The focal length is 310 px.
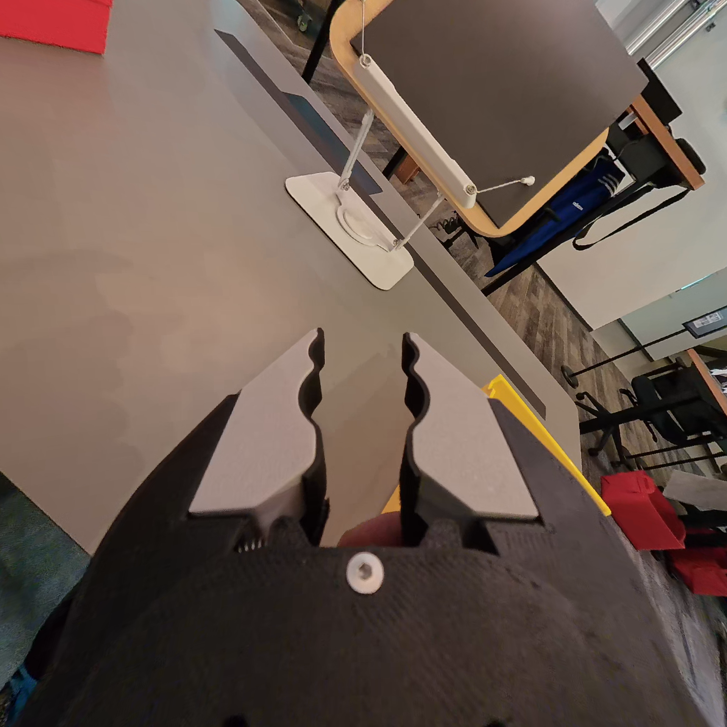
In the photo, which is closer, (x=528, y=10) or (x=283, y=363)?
(x=283, y=363)

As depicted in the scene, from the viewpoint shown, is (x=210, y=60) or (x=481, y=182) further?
(x=210, y=60)

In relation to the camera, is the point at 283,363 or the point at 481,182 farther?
the point at 481,182

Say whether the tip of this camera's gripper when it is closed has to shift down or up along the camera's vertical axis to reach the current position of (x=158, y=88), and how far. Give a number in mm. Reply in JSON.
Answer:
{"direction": "up", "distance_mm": 339}

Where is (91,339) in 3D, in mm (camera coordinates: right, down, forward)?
(-201, -18, 226)

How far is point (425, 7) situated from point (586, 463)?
2.790m

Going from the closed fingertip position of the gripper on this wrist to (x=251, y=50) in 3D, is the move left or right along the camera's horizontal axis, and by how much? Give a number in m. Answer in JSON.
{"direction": "left", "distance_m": 0.220}

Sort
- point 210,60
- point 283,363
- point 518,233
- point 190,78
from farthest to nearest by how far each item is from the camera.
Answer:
point 518,233 > point 210,60 > point 190,78 > point 283,363

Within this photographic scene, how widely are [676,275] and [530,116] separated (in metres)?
4.789

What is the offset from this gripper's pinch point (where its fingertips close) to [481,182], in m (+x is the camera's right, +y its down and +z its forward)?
(0.149, -0.215, 0.235)

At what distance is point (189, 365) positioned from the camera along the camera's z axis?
10.19 inches

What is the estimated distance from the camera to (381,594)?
47mm

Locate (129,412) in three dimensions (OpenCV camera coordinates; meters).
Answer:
(-0.168, 0.035, 0.219)

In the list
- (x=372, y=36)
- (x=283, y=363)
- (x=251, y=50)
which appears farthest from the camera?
(x=251, y=50)

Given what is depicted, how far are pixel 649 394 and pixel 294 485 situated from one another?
3131 millimetres

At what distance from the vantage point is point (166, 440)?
8.84 inches

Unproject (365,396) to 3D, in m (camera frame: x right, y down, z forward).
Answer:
(0.002, 0.039, 0.360)

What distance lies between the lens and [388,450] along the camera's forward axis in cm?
34.4

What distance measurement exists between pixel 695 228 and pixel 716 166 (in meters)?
0.570

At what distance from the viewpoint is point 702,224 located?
3.284 metres

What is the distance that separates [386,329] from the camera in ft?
1.456

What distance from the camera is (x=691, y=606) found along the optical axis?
7.361 feet

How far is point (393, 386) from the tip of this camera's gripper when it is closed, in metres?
0.252

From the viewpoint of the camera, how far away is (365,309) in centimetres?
43.6

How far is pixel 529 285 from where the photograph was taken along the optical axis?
365.9 centimetres

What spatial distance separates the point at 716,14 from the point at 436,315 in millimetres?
4469

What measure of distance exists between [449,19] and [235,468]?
554 millimetres
